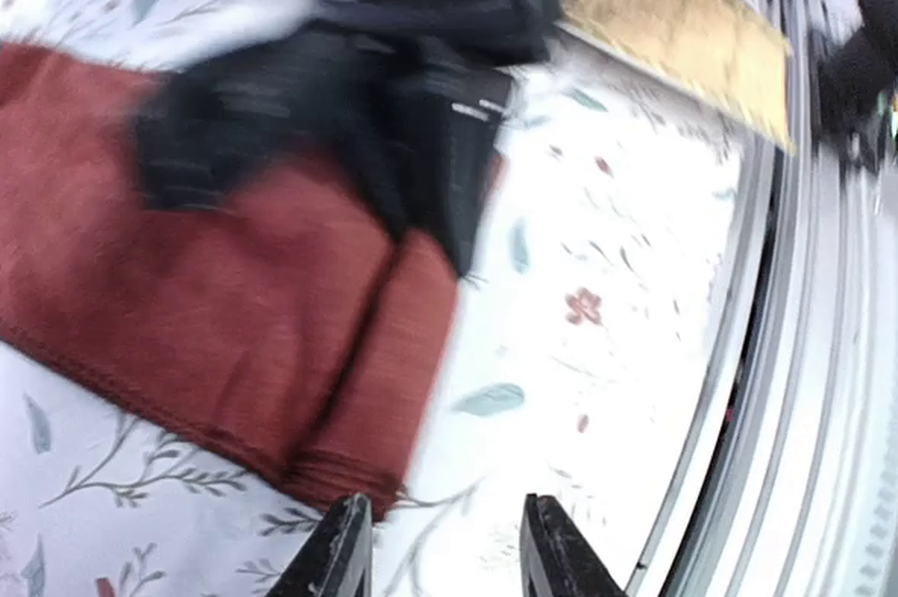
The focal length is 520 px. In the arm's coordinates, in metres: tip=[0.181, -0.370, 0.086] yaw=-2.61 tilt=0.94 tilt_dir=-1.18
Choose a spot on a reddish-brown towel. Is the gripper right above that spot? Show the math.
Reddish-brown towel: pixel (266, 328)
Where the gripper would land: (403, 512)
Offset right in the picture ≈ -0.051 m
Offset up in the picture ≈ 0.060 m
Picture right, in the arm's axes = (cos(yaw), sin(yaw)) = (cos(-2.61), sin(-2.61)) = (-0.862, -0.507)
Picture up, in the arm's axes = (-sin(yaw), cos(yaw)) = (0.507, -0.862)
Move = offset right · picture right + offset up · picture up = -0.051 · (-0.862, -0.507) + 0.060 · (0.507, -0.862) = (0.074, -0.026) m
New position = tip + move = (0.181, -0.370) + (0.074, -0.026) = (0.255, -0.396) m
Length of the move = √(0.074² + (-0.026)²) = 0.078 m
Lined up (within 0.02 m)? 0.078 ≥ 0.02, so no
